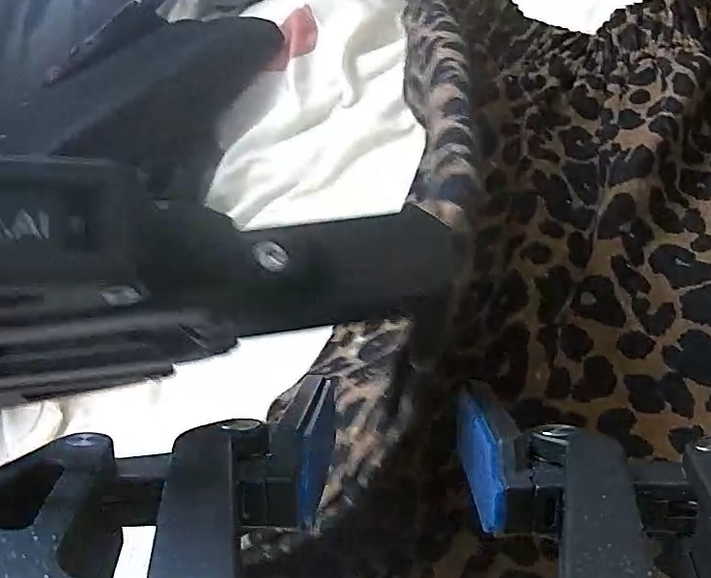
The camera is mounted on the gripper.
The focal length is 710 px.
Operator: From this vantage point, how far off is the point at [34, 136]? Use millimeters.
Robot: 514
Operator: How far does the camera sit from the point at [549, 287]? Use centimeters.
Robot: 30.8
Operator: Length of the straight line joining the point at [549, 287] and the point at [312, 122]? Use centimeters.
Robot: 26.4
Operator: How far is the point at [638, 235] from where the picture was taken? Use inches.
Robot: 11.7
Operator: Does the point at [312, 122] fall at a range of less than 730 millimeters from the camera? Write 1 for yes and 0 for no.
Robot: 1
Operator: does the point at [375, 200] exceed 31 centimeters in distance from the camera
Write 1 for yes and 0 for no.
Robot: 1
